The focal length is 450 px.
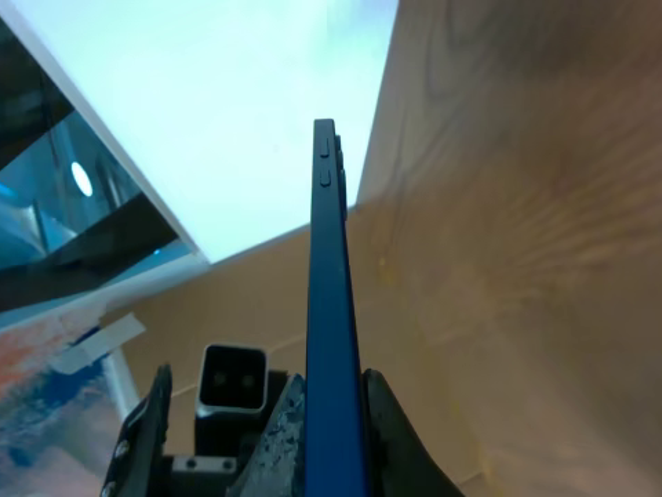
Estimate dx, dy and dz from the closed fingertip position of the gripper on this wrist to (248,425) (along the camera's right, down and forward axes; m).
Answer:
(-0.048, 0.074, 0.179)

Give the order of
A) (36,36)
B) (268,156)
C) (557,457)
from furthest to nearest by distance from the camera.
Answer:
(268,156)
(557,457)
(36,36)

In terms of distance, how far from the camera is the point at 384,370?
92.5 centimetres

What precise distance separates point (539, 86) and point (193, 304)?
0.778 metres

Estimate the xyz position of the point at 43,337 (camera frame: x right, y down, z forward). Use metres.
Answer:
(-0.580, 0.179, 0.886)

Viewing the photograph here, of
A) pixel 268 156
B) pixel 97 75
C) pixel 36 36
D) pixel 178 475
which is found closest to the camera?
pixel 178 475

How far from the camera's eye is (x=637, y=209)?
1.028 feet

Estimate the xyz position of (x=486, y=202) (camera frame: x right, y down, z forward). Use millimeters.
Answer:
(171, -51, 496)

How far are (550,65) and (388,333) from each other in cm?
68.9

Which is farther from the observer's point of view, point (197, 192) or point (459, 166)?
point (197, 192)

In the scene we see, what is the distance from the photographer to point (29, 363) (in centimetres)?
86.7

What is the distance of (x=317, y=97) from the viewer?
60.5cm

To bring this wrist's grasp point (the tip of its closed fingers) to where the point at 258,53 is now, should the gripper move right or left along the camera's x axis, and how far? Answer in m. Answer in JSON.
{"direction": "left", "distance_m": 0.077}

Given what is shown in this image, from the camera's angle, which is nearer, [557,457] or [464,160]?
[464,160]

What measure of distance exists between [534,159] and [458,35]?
14.0cm

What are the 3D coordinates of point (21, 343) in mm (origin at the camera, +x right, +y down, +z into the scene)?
(-620, 189, 878)

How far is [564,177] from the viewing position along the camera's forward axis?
1.204 ft

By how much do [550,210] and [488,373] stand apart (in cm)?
35.6

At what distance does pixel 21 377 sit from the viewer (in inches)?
33.75

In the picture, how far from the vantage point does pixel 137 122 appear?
513mm

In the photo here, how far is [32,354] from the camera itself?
0.874 metres

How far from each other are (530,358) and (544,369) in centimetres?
2.3

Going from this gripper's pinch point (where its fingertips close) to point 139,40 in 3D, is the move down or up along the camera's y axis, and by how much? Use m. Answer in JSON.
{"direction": "up", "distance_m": 0.228}

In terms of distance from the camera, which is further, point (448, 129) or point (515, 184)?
point (448, 129)

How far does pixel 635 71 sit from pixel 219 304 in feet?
2.691

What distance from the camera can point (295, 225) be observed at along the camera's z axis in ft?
3.290

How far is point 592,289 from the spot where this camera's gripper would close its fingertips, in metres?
0.373
